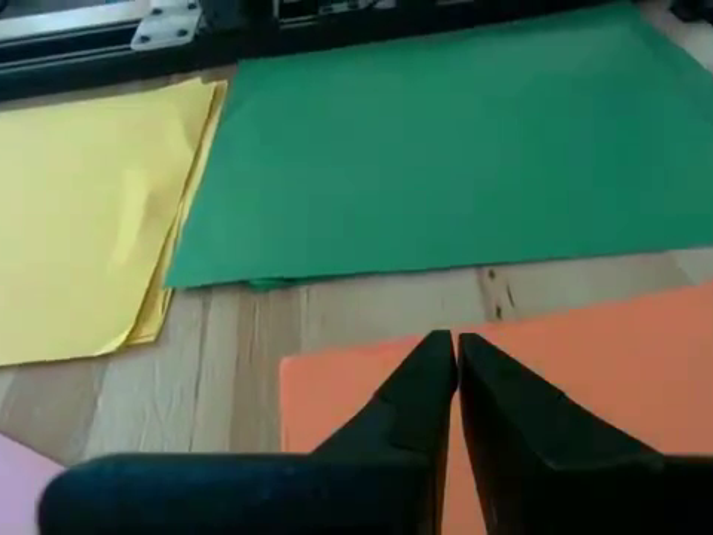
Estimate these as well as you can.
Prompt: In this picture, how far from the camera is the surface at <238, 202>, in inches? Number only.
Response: 11.3

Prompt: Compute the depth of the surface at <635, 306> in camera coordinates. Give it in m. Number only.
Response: 0.200

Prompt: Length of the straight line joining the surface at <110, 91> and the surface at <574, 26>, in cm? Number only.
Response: 37.6

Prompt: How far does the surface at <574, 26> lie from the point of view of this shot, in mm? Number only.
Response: 372

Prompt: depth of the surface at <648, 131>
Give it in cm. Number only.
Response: 27.4

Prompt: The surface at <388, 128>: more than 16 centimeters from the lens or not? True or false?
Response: True.

